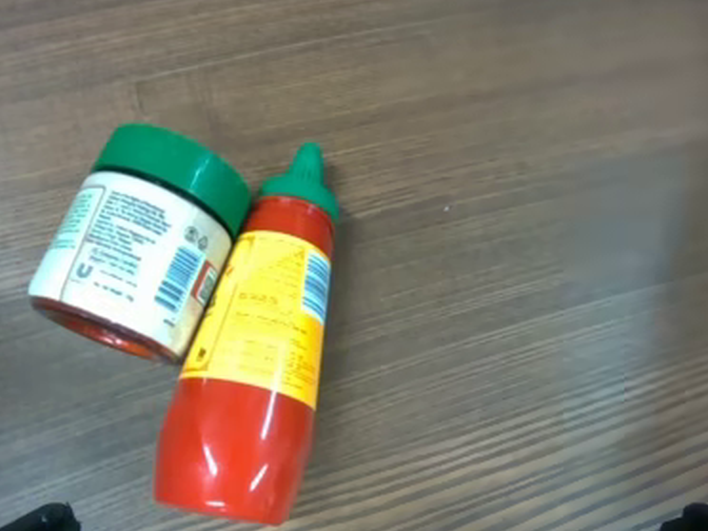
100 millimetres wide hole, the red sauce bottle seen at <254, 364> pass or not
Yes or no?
yes

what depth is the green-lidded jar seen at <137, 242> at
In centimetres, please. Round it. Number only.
24

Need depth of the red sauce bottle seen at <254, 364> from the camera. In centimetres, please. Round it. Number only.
24

